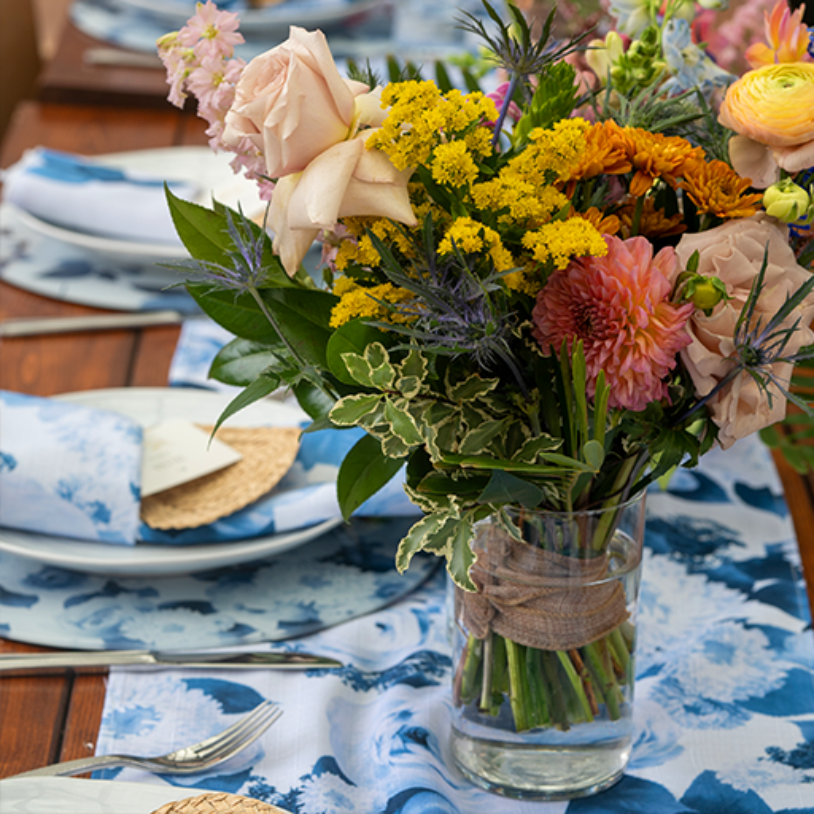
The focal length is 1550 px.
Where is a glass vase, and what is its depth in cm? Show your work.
Position in the image: (549, 651)
Endpoints: (527, 797), (568, 514)
Size in the image = √((568 − 527)² + (797 − 514)²) = 286 px
Actual size ≈ 18.4 cm
Distance from the camera = focal length × actual size / size in the image = 1550 × 18.4 / 286 = 99.7 cm
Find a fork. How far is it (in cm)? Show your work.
Position in the image: (182, 755)
Endpoints: (7, 778), (280, 714)
Size in the image = √((280 − 7)² + (778 − 714)²) = 280 px
Actual size ≈ 18.9 cm
Distance from the camera = focal length × actual size / size in the image = 1550 × 18.9 / 280 = 104.6 cm
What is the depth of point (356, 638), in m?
1.17
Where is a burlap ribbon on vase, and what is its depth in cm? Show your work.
Position in the image: (539, 595)
Endpoints: (458, 590), (628, 614)
Size in the image = √((628 − 458)² + (614 − 590)²) = 172 px
Actual size ≈ 10.9 cm
Distance from the camera = focal length × actual size / size in the image = 1550 × 10.9 / 172 = 98.2 cm
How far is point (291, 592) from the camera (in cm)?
120.9
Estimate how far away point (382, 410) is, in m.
0.88
